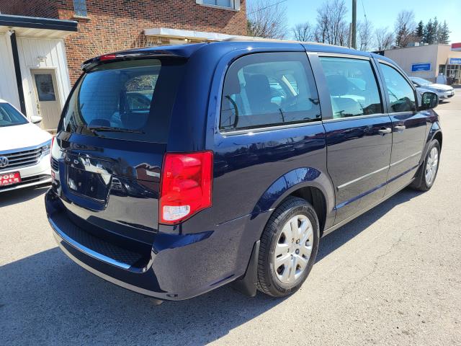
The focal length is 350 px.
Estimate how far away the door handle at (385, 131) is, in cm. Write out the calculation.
Endpoints: (378, 133), (391, 130)
Physical span: about 11.6 cm
Apparent span = sqrt((391 - 378)^2 + (133 - 130)^2) = 13 px
Depth = focal length * physical span / apparent span = 350 * 11.6 / 13 = 312.3 cm
